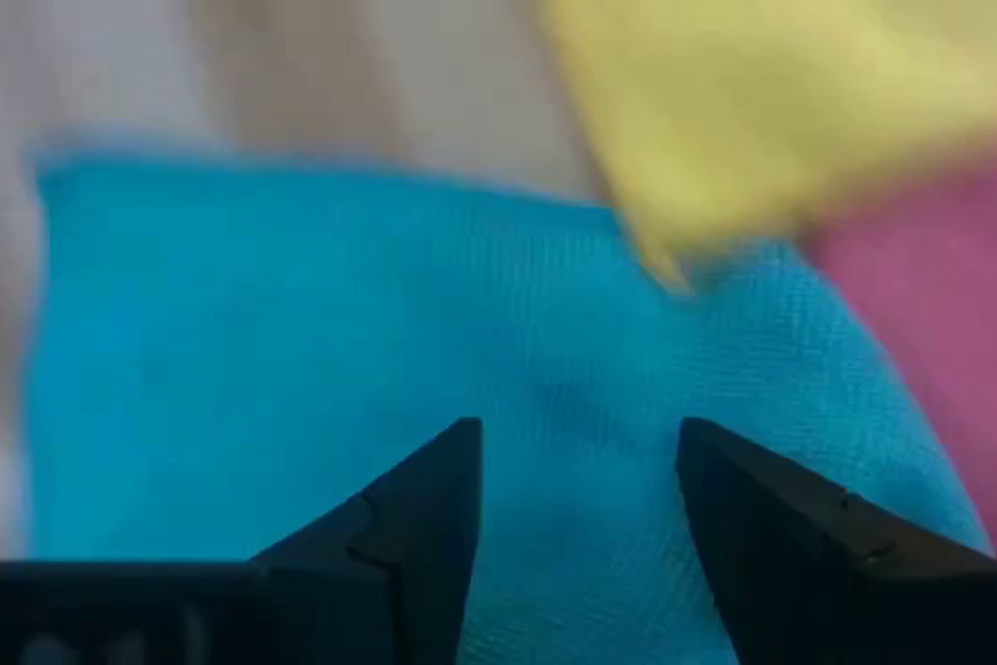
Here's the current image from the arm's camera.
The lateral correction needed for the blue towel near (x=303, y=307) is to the left.
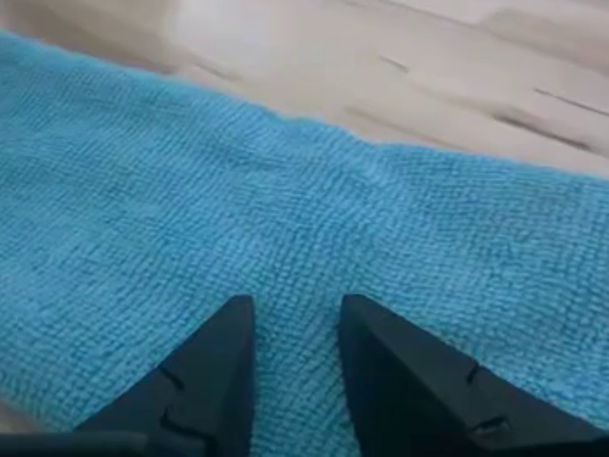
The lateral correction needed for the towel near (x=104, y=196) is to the left.
